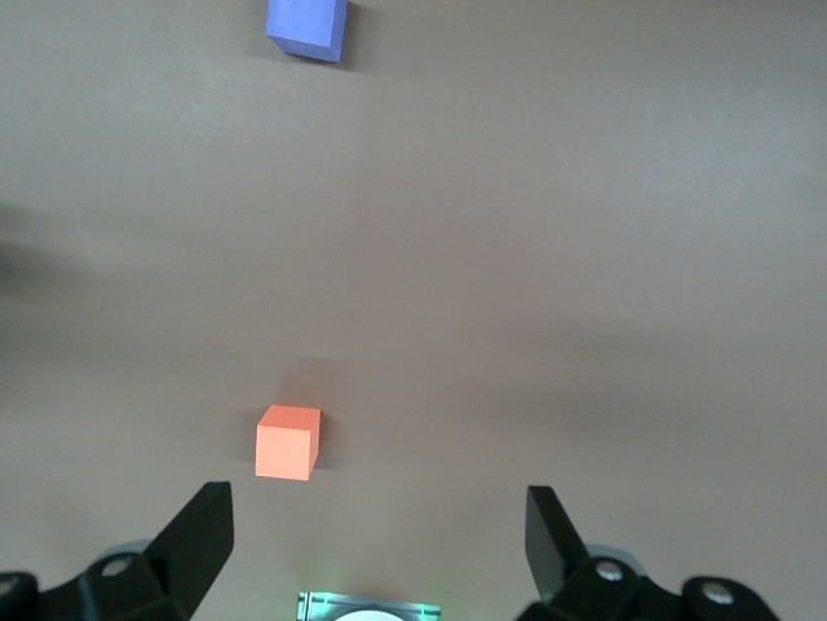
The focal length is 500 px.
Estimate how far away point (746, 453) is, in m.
0.633
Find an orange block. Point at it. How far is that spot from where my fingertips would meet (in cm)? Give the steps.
Where the fingertips would meet: at (383, 494), depth ≈ 16.4 cm
Orange block: at (288, 441), depth ≈ 56.0 cm
Ahead = object depth − fingertip depth = 56.0 − 16.4 = 39.6 cm
Right of the fingertips ≈ -13.3 cm
Down from the fingertips ≈ 8.5 cm
Total distance = √(ahead² + right² + down²) = √(39.6² + (-13.3)² + 8.5²) = 42.6 cm
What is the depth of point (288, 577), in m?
0.674
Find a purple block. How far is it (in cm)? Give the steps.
Location: (306, 25)
Edge pixels: (266, 31), (344, 31)
Size in pixels = 344 − 266 = 78 px
Actual size ≈ 7.3 cm
Distance = focal length × actual size / size in pixels = 500 × 7.3 / 78 = 46.8 cm
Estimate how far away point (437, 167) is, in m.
0.544
